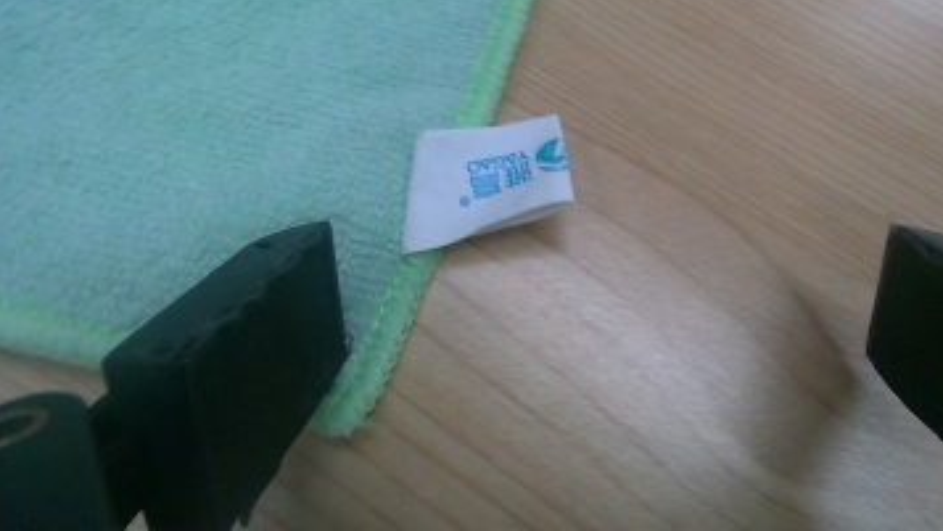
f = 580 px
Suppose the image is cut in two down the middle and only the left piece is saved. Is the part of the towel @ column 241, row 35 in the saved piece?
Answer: yes
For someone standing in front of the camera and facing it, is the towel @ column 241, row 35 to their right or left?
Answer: right
